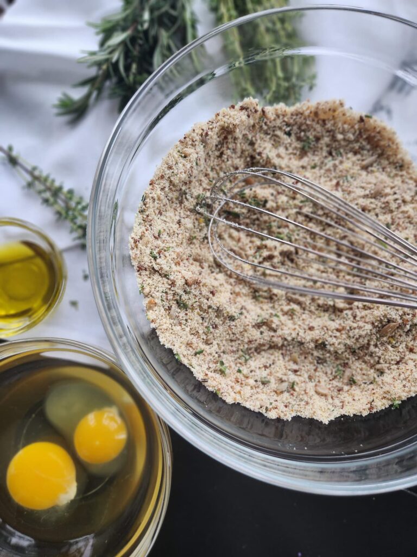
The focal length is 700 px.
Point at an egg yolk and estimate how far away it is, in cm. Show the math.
Pixel: (42, 476)
Endpoints: (6, 479), (75, 473)
Size in pixels = sqrt((75 - 6)^2 + (479 - 473)^2) = 69 px
Actual size ≈ 3.7 cm
Depth = focal length * actual size / size in pixels = 700 * 3.7 / 69 = 37.5 cm
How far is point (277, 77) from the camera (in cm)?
37.2
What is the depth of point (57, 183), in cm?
40.8
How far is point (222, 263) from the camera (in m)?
0.353
